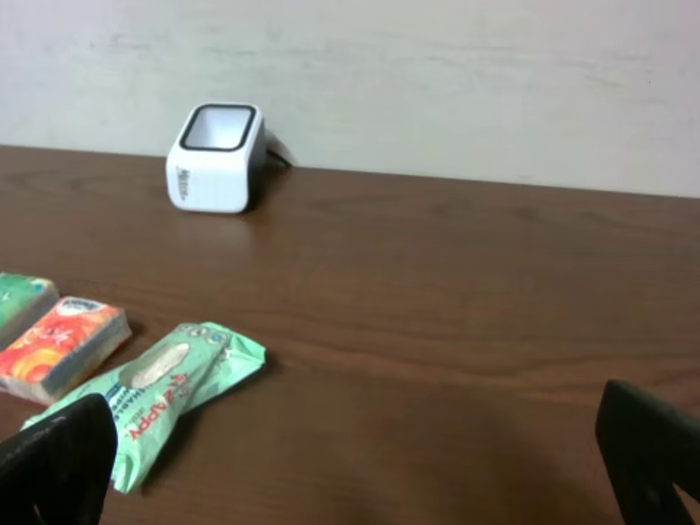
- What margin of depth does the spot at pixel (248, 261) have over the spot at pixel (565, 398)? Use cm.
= 12.8
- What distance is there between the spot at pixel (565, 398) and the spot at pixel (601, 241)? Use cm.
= 22.7
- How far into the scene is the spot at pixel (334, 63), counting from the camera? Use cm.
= 53.8
